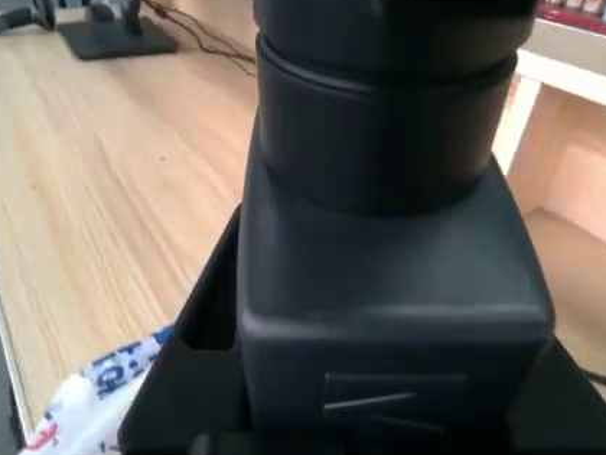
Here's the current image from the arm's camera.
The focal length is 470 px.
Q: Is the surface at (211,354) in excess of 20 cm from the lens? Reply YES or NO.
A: NO
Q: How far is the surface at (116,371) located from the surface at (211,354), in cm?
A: around 23 cm
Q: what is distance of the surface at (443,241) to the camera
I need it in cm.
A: around 6 cm
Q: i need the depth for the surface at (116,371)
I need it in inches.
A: around 11 in
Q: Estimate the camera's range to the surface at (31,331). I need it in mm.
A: around 336 mm
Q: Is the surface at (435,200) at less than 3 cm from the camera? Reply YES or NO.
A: NO
